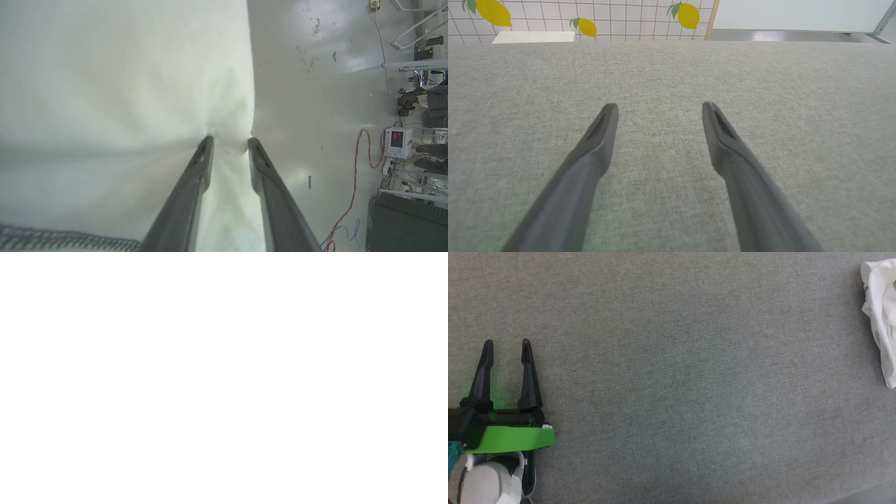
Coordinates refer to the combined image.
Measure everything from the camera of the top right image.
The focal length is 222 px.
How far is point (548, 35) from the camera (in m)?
0.684
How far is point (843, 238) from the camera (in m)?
0.098
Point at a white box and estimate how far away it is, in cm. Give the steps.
Location: (533, 36)
Endpoints: (495, 37), (574, 35)
Size in the image = √((574 − 495)² + (37 − 35)²) = 79 px
Actual size ≈ 22.9 cm
Depth = focal length × actual size / size in the image = 222 × 22.9 / 79 = 64.4 cm
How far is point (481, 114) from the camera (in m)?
0.145
